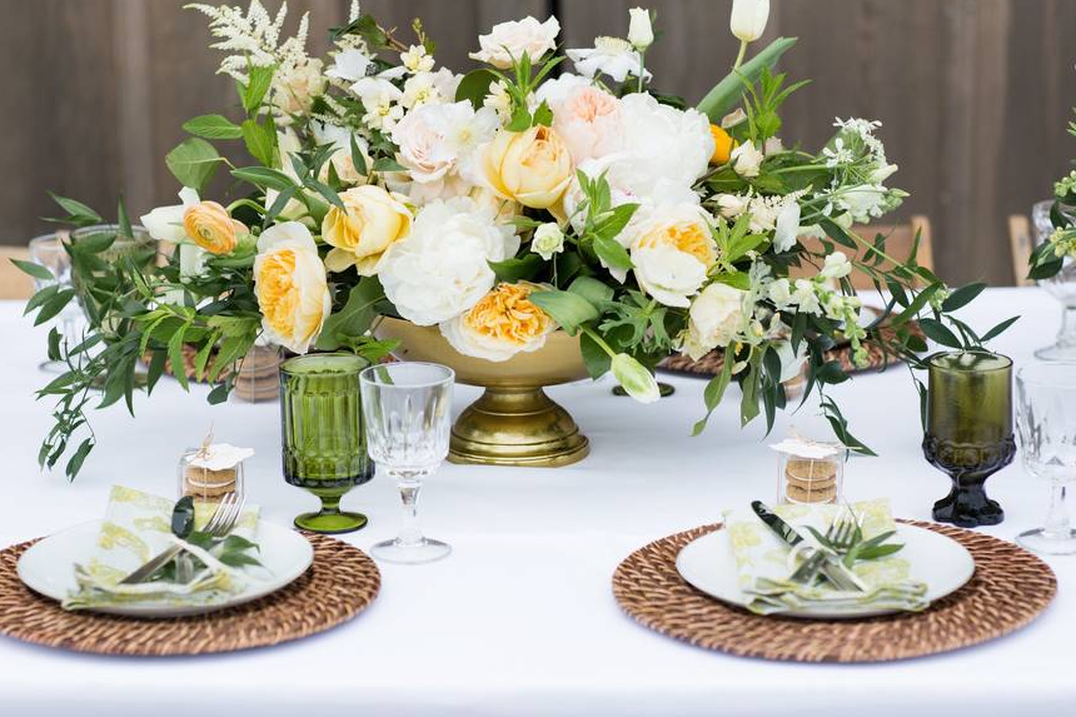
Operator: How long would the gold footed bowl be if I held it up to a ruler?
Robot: I'd say 22 cm.
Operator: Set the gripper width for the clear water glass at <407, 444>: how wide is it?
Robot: Best guess: 6 cm.
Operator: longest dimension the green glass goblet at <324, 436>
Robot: It's about 15 cm long.
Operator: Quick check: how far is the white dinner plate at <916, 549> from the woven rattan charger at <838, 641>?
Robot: Somewhere around 18 cm.
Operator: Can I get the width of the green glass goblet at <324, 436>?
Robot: Just about 7 cm.
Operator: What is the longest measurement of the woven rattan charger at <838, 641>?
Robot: 31 cm.
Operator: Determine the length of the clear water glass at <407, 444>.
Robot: It comes to about 16 cm.
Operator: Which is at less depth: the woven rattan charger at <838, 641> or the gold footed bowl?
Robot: The woven rattan charger, I think.
